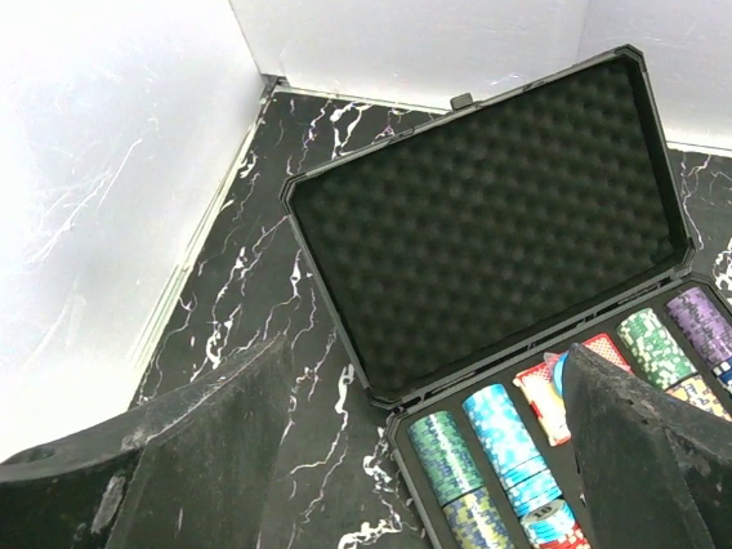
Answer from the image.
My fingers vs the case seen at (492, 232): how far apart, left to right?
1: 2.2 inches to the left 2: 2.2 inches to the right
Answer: 2
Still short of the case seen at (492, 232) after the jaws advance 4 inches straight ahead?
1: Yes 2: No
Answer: 1
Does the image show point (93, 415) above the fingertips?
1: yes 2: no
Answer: 2
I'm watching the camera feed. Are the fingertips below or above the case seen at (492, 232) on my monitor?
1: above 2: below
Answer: 2
